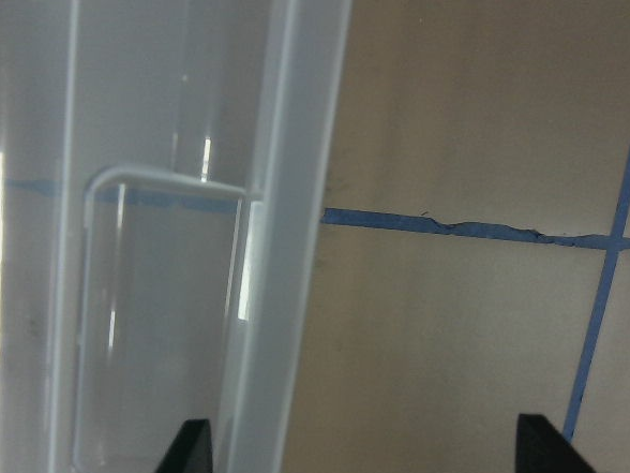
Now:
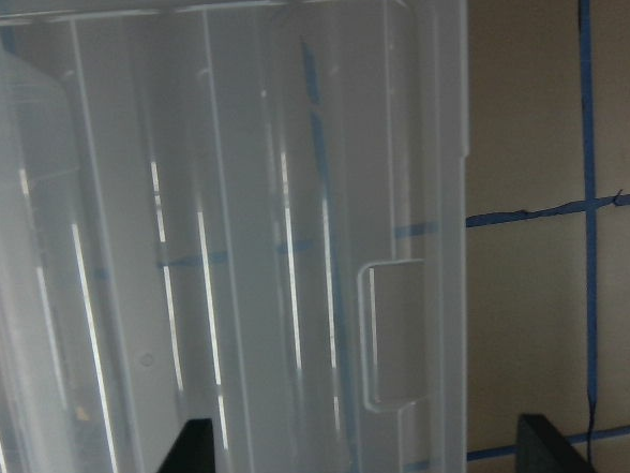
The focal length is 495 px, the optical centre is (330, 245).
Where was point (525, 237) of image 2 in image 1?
[528, 266]
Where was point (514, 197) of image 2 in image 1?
[528, 211]
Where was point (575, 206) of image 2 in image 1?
[597, 241]
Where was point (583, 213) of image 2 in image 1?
[603, 252]
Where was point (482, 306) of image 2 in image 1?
[453, 344]
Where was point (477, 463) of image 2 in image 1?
out of view
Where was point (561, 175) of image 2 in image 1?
[591, 197]
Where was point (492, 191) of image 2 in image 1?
[502, 196]
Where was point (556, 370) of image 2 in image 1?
hidden
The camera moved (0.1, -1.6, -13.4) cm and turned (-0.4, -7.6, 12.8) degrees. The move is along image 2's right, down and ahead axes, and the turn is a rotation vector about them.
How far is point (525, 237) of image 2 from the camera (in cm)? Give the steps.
Same point in image 1: (528, 266)
Lens distortion: small
Without the rotation = (528, 266) rotated by (0.4, 7.6, -12.8) degrees = (608, 209)
Parallax in x = 608 - 525 = 83 px
Pixels from centre = 608 - 330 = 278 px
Depth = (focal length * move right - pixels from centre * move ahead) / parallax = (495 * 0.1 - 278 * (-13.4)) / 83 = (49.5 - (-3725.2)) / 83 = 3774.7 / 83 = 45.5 cm
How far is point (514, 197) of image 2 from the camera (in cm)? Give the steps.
Same point in image 1: (528, 211)
Lens distortion: small
Without the rotation = (528, 211) rotated by (0.4, 7.6, -12.8) degrees = (595, 152)
Parallax in x = 595 - 514 = 81 px
Pixels from centre = 595 - 330 = 265 px
Depth = (focal length * move right - pixels from centre * move ahead) / parallax = (495 * 0.1 - 265 * (-13.4)) / 81 = (49.5 - (-3551)) / 81 = 3600.5 / 81 = 44.5 cm
